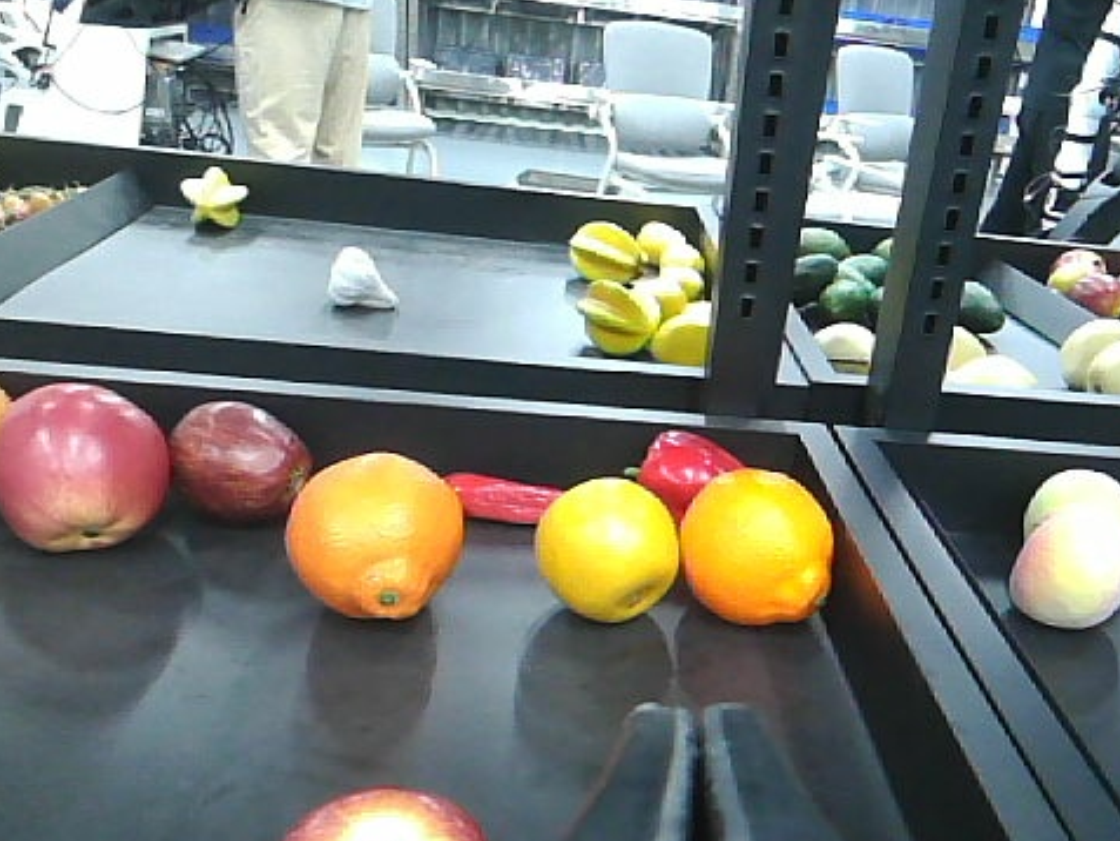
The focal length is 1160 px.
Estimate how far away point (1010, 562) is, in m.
0.84
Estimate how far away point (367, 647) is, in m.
0.64
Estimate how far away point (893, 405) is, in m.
0.87
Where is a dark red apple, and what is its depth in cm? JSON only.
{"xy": [243, 463], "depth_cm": 71.5}
